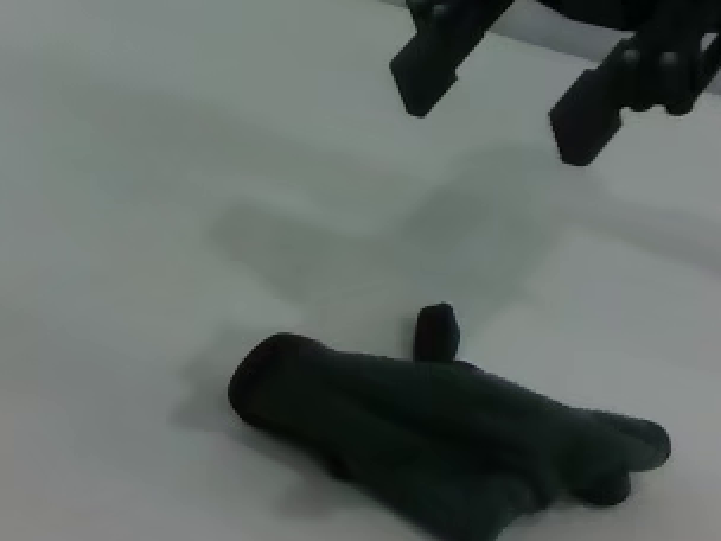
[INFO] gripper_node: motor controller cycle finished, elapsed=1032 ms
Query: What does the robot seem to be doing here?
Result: It seems to be reaching toward a dark piece of fabric on a pale surface, perhaps to pick it up.
Query: Depth to the point at column 281, row 278, please.
Result: 60.2 cm.
Query: Estimate the distance between the camera and the point at column 399, row 530.
Result: 48.0 cm.
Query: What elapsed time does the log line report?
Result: 1032 ms
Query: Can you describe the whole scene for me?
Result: A dark green, crumpled fabric item lies on a pale, plain surface, with a small black object sticking up beside it. Two black gripper fingers come in from the top right, held apart. The lighting is dim, and soft shadows fall across the surface.
Query: I need the actual distance from the point at column 124, row 10 to the rag seen at column 447, row 430, not the on-screen one.
Result: 42.1 cm.
